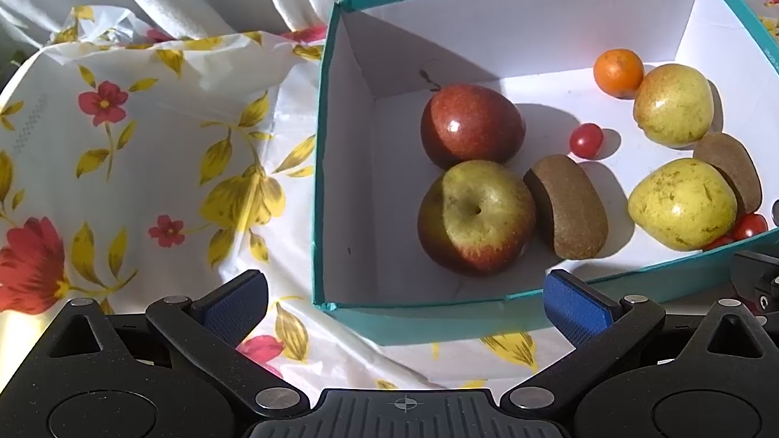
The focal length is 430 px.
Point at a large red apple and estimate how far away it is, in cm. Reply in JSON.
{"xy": [468, 123], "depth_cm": 25.8}
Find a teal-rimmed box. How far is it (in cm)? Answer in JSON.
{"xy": [379, 29], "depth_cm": 29.8}
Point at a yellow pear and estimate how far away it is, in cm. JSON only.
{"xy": [686, 206], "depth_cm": 21.1}
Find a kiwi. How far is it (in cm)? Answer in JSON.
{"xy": [571, 211], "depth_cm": 24.3}
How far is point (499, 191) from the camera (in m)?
0.236
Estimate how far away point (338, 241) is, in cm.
21.9
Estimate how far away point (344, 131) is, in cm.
26.4
